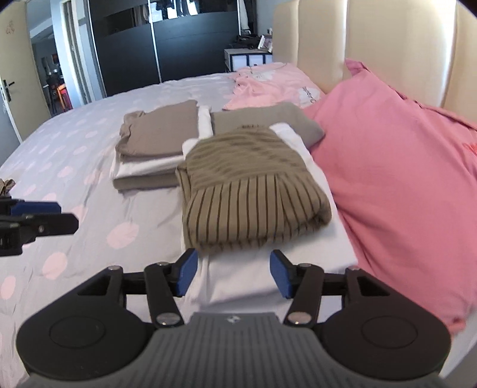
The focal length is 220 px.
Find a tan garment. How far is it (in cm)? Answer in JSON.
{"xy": [250, 192], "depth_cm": 27.2}
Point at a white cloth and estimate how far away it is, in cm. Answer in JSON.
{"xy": [148, 166], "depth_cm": 46.5}
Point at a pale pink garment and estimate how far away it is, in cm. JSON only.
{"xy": [398, 161], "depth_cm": 30.4}
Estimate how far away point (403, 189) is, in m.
0.280
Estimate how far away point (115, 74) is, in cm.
197.5
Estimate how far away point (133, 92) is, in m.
1.297
